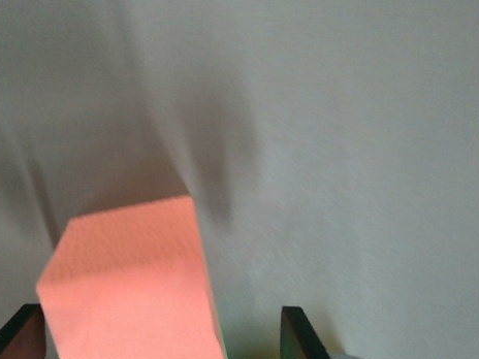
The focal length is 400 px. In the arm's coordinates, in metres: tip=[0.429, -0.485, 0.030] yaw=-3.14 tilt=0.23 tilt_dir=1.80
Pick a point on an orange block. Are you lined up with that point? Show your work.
Orange block: at (133, 313)
Spot straight below the gripper: (162, 328)
Offset right in the image ≈ -0.009 m
Offset up in the image ≈ 0.025 m
Image right, in the arm's axes = (cos(yaw), sin(yaw)) = (cos(-3.14), sin(-3.14)) = (-1.000, -0.002)
Image up, in the arm's axes = (-sin(yaw), cos(yaw)) = (0.002, -1.000)
Move = offset right × image right + offset up × image up = -0.009 × (-1.000, -0.002) + 0.025 × (0.002, -1.000) = (0.009, -0.025) m
Target = tip + move = (0.429, -0.485) + (0.009, -0.025) = (0.438, -0.510) m
Distance to move = √(0.009² + (-0.025)²) = 0.027 m
Lined up (within 0.02 m)? 0.027 ≥ 0.02, so no
